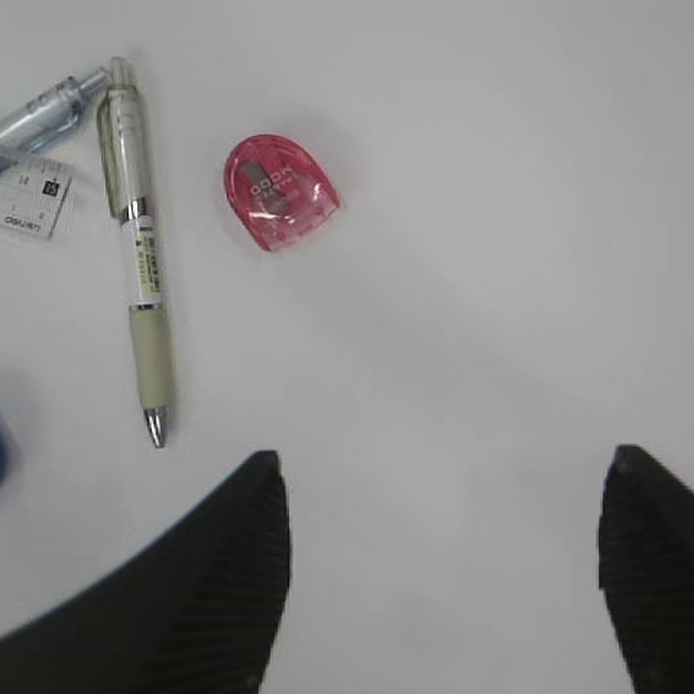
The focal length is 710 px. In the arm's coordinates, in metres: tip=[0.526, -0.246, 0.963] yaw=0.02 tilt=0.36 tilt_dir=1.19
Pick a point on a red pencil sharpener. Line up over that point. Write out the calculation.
Red pencil sharpener: pixel (281, 194)
Going straight down, the gripper lands at: (373, 341)
Error right in the image ≈ -0.035 m
Error up in the image ≈ 0.059 m
Image right, in the arm's axes = (cos(yaw), sin(yaw)) = (cos(0.02), sin(0.02)) = (1.000, 0.020)
Image up, in the arm's axes = (-sin(yaw), cos(yaw)) = (-0.020, 1.000)
Move = error right × image right + error up × image up = -0.035 × (1.000, 0.020) + 0.059 × (-0.020, 1.000) = (-0.036, 0.058) m
Goal = tip + move = (0.526, -0.246) + (-0.036, 0.058) = (0.490, -0.188) m
Length of the move = √((-0.036)² + 0.058²) = 0.068 m
Already lined up (within 0.02 m)? 0.068 ≥ 0.02, so no
